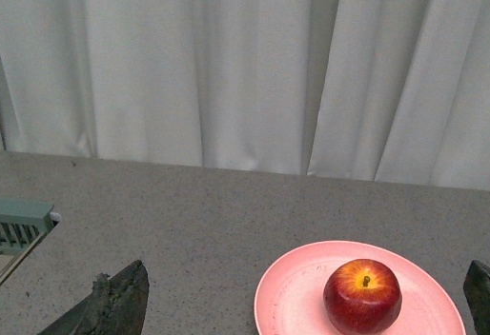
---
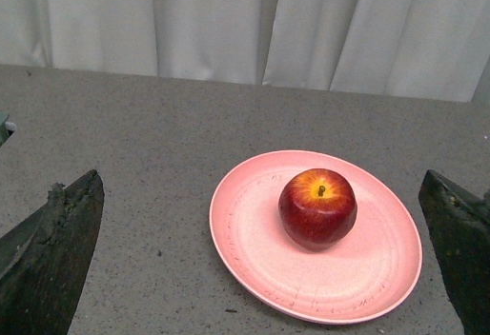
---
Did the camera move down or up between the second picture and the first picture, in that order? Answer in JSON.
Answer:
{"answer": "up"}
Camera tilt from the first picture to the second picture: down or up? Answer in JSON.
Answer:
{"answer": "down"}
